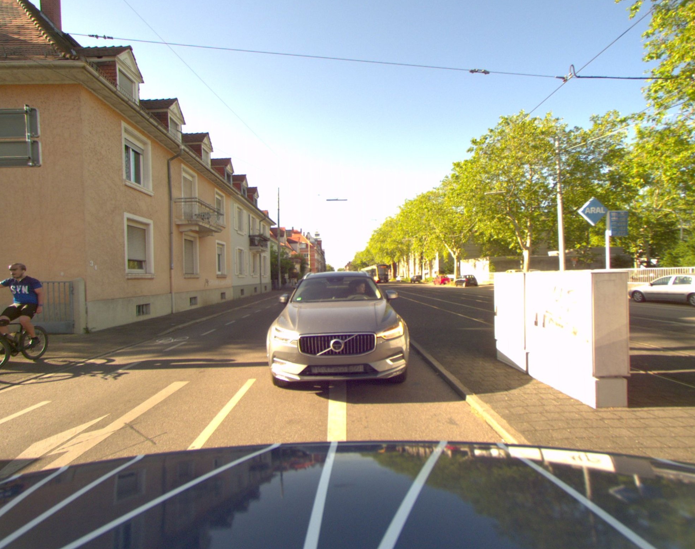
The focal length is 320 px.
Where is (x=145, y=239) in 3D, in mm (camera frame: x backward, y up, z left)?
(-12189, 1339, 7866)

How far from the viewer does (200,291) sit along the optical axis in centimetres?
1669

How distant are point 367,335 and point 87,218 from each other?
9.77 meters

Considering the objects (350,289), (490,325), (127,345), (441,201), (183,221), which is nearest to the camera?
(350,289)

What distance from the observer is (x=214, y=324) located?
471 inches

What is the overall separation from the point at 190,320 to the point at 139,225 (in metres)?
4.02

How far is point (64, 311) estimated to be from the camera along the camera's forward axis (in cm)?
880

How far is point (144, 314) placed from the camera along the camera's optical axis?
1191cm

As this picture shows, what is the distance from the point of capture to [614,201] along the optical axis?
979 inches

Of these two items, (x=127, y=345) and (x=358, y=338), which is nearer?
(x=358, y=338)

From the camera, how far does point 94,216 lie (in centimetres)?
943

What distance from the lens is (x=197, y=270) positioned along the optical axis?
16.4 meters

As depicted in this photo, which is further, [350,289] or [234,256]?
[234,256]

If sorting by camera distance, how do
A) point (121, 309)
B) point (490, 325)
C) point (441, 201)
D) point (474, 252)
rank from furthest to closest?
point (474, 252), point (441, 201), point (121, 309), point (490, 325)

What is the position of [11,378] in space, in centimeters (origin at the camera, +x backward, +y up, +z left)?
(-550, -187, 604)

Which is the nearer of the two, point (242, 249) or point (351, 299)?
point (351, 299)

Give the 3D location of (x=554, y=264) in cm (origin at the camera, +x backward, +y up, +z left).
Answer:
(-4472, 126, -2771)

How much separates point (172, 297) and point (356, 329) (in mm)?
12239

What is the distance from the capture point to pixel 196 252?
645 inches

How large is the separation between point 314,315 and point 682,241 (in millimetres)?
32838

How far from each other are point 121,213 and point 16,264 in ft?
10.3

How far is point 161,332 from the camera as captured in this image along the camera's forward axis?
9.97 metres

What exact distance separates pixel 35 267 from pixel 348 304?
9.39 meters
